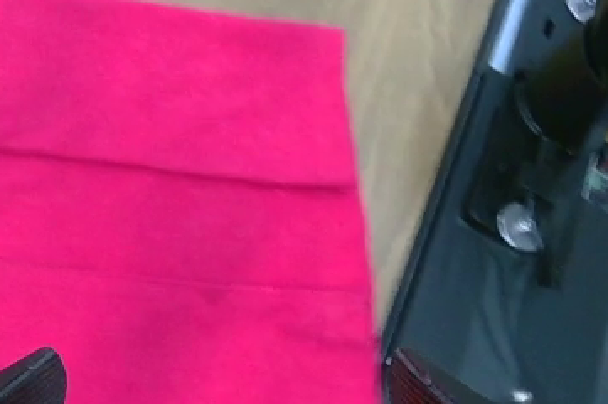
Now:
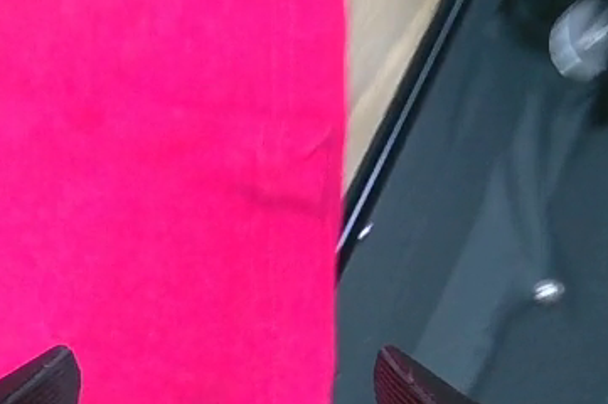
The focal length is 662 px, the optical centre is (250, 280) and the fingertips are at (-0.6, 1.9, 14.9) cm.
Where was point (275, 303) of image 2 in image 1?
out of view
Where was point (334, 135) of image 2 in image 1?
[368, 297]
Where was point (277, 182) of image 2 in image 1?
[338, 332]
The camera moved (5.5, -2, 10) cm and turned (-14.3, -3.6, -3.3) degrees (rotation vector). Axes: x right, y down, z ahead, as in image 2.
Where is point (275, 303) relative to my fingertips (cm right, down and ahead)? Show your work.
Same point in image 1: out of view, so can't triangulate
Estimated depth ≈ 22.3 cm
Right of the camera = (x - centre x) × depth / focal length = (275 - 250) × 22.3 / 662 = 0.8 cm
Down from the camera = (y - centre y) × depth / focal length = (303 - 280) × 22.3 / 662 = 0.8 cm
From the fingertips = (right, down, depth) - fingertips = (0.8, 0.8, 22.3) - (-0.6, 1.9, 14.9) = (1.4, -1.1, 7.4) cm
Is that point where the fingertips would close? no
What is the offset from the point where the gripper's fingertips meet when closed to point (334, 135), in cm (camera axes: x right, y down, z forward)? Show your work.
Same point in image 1: (368, 297)
Lens distortion: small
Corrected for the turn = (368, 297) rotated by (14.3, 3.6, 3.3) degrees = (419, 137)
Shift in x = 419 - 334 = 85 px
Pixels from centre = 419 - 250 = 169 px
Depth = (focal length × move right - pixels from centre × move ahead) / shift = (662 × 5.5 - 169 × 10) / 85 = (3641 - 1690) / 85 = 1951 / 85 = 23.0 cm
Right of the camera = (x - centre x) × depth / focal length = (334 - 250) × 23.0 / 662 = 2.9 cm
Down from the camera = (y - centre y) × depth / focal length = (135 - 280) × 23.0 / 662 = -5.0 cm
From the fingertips = (right, down, depth) - fingertips = (2.9, -5.0, 23.0) - (-0.6, 1.9, 14.9) = (3.5, -6.9, 8.1) cm
Is that point where the fingertips would close? no
